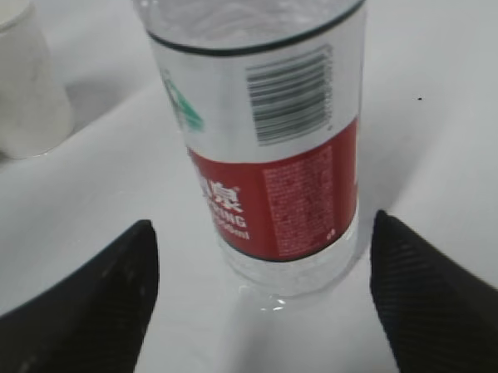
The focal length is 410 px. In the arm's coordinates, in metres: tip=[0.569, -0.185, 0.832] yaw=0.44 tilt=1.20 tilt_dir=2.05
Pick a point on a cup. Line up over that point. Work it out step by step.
Cup: pixel (36, 110)
Where the gripper would land: (276, 323)
Gap right in the image ≈ -0.142 m
Gap up in the image ≈ 0.133 m
Image right, in the arm's axes = (cos(yaw), sin(yaw)) = (cos(0.44), sin(0.44)) = (0.905, 0.426)
Image up, in the arm's axes = (-sin(yaw), cos(yaw)) = (-0.426, 0.905)
Move = gap right × image right + gap up × image up = -0.142 × (0.905, 0.426) + 0.133 × (-0.426, 0.905) = (-0.185, 0.060) m
New position = tip + move = (0.569, -0.185) + (-0.185, 0.060) = (0.384, -0.125) m
Length of the move = √((-0.185)² + 0.060²) = 0.194 m
Lined up before moving (within 0.02 m)? 0.194 ≥ 0.02, so no
